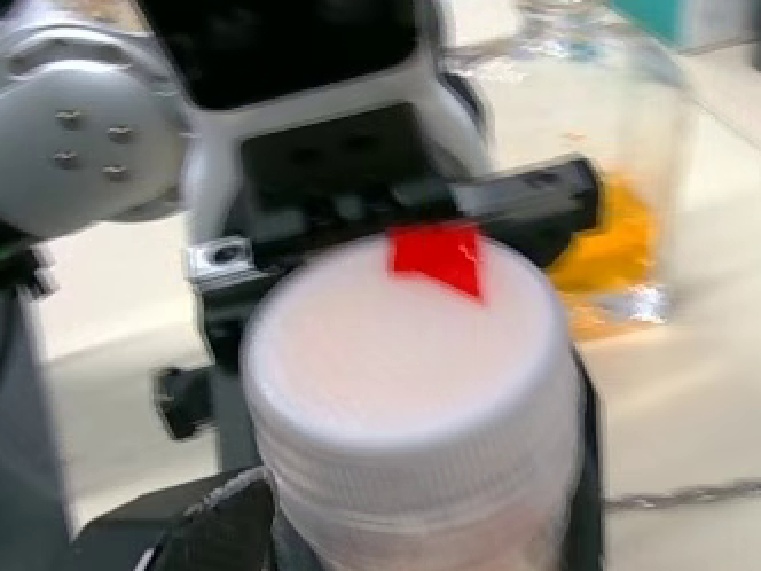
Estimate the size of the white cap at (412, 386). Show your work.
Real size ≈ 4.2 cm
Opposite edges: (378, 237), (455, 570)
Size in the image = √((455 - 378)² + (570 - 237)²) = 342 px
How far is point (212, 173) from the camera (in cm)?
17.0
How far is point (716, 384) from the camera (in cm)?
37.6
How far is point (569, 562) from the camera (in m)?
0.132
